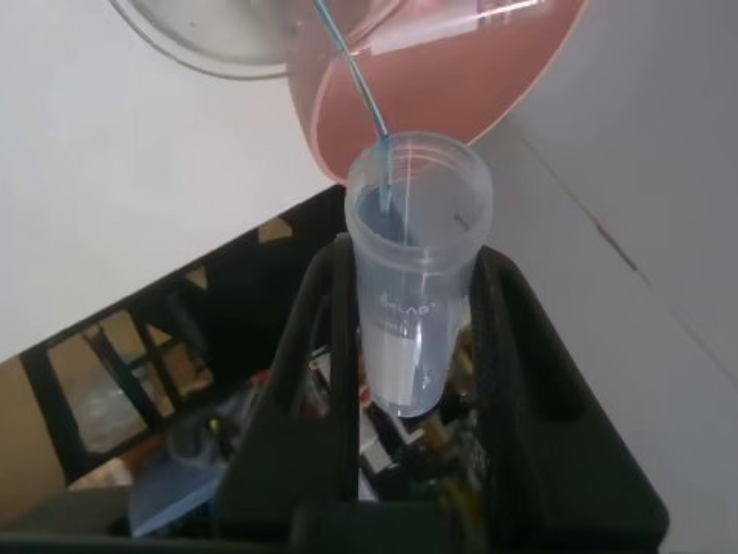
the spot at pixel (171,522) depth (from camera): 80.1 cm
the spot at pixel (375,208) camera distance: 11.7 cm
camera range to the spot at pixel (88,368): 84.2 cm
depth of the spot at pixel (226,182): 32.1 cm
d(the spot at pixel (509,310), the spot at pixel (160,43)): 19.8 cm
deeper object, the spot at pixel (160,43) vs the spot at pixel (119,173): the spot at pixel (119,173)
